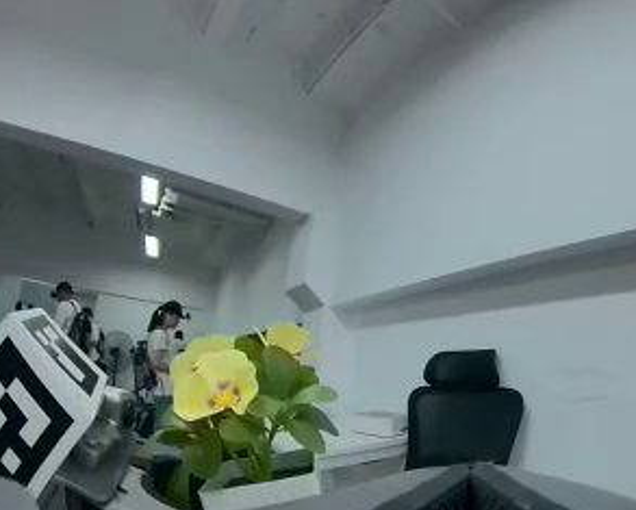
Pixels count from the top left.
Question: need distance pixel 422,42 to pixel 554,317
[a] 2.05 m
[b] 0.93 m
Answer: [a] 2.05 m

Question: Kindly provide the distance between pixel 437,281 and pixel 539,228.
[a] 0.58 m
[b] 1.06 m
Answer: [a] 0.58 m

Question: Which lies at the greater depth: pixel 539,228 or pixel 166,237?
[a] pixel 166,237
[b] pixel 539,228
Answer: [a] pixel 166,237

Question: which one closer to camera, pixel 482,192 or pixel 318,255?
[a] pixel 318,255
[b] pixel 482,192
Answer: [b] pixel 482,192

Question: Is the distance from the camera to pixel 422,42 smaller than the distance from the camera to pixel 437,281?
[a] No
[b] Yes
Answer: [a] No

